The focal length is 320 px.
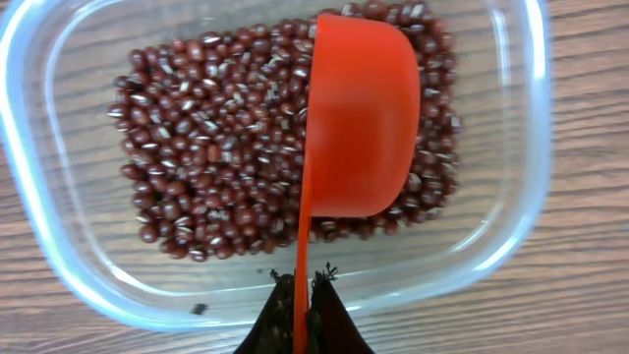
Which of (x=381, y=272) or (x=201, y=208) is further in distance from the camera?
(x=381, y=272)

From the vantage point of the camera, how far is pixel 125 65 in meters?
0.16

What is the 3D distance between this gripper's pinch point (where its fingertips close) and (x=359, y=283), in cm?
9.6

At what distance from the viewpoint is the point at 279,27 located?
131 mm

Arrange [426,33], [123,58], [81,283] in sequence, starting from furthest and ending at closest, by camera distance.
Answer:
1. [81,283]
2. [123,58]
3. [426,33]

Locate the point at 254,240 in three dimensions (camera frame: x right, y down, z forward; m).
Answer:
(-0.024, 0.027, 0.132)

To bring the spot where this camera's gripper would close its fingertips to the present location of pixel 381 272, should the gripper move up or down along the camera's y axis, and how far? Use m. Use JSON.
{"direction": "down", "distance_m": 0.021}

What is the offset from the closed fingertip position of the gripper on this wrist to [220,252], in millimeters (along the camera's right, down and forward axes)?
(-37, -3, 35)

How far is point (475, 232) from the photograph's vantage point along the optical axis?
178 mm

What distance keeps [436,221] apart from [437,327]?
6.7cm

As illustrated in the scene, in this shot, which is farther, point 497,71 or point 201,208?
point 497,71

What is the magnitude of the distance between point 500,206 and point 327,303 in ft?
0.47

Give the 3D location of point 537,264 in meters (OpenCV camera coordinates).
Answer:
(0.130, 0.051, 0.182)

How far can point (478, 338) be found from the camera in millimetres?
191

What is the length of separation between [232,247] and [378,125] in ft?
0.25

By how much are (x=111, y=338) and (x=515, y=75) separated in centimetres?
26.8

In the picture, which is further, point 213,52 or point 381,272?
point 381,272

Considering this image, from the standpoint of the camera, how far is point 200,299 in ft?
0.60

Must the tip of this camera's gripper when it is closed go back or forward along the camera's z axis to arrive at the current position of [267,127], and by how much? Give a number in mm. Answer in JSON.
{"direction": "forward", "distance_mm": 38}

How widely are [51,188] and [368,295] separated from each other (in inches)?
7.21

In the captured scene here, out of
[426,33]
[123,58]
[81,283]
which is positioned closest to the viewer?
[426,33]

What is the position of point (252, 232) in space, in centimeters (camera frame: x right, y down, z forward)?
(-2.5, 2.3, 13.1)

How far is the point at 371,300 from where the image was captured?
0.18 meters

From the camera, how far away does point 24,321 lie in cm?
18.3

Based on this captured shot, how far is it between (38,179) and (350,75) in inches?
6.87

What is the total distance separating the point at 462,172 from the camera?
0.17 m

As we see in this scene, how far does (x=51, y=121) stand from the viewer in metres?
0.16
